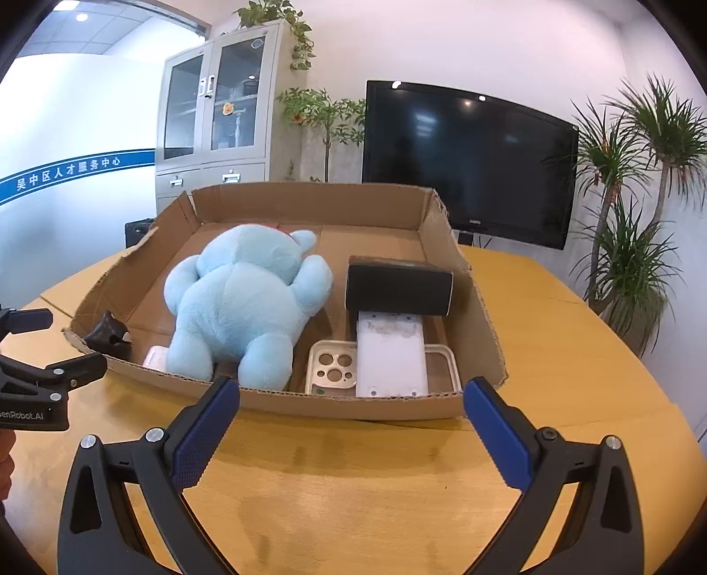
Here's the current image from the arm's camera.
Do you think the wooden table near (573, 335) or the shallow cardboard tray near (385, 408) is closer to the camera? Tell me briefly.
It's the shallow cardboard tray.
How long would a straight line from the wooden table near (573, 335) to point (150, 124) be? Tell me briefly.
It's about 2136 millimeters.
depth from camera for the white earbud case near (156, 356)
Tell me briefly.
It's about 228 millimeters away.
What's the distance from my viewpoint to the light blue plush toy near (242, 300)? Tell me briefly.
Somewhere near 225 millimeters.
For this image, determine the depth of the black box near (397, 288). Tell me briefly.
That's 256 millimeters.
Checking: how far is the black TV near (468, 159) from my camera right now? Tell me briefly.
Maybe 1089 millimeters.
